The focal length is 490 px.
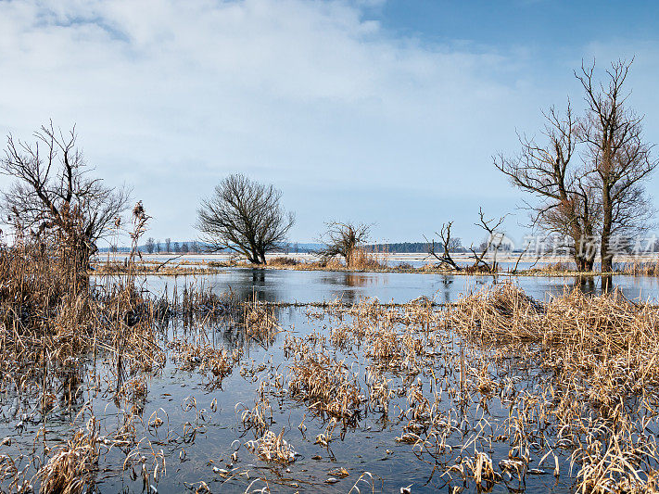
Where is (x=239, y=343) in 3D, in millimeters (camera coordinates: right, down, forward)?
(-1674, 1794, 9035)

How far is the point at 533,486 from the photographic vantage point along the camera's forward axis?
3784mm

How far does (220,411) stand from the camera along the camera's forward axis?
17.5ft

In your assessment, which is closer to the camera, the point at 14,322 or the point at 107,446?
the point at 107,446

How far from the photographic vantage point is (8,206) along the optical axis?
34.5 m

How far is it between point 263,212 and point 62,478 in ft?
124

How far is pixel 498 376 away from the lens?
6.83 metres

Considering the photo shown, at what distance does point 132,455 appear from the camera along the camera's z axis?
4031 millimetres

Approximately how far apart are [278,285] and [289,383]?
52.4 feet

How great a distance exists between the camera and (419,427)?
4.85 meters

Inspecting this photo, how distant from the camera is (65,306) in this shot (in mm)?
8781

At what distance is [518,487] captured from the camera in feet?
12.4

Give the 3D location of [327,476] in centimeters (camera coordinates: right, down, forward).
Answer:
(-2, 183, 387)

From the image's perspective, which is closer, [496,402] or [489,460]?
[489,460]

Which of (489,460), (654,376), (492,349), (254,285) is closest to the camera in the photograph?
(489,460)

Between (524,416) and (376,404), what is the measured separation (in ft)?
5.19

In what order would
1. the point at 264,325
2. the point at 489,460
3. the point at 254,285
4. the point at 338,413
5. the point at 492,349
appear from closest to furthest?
the point at 489,460
the point at 338,413
the point at 492,349
the point at 264,325
the point at 254,285

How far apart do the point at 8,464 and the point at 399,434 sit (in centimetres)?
332

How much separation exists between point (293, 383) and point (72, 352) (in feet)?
13.1

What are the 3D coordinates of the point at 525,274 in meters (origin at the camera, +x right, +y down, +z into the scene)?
(11.37, 1.63, 28.58)

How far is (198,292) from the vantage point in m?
14.4

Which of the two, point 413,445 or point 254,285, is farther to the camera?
point 254,285

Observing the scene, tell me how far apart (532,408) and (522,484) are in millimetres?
1298
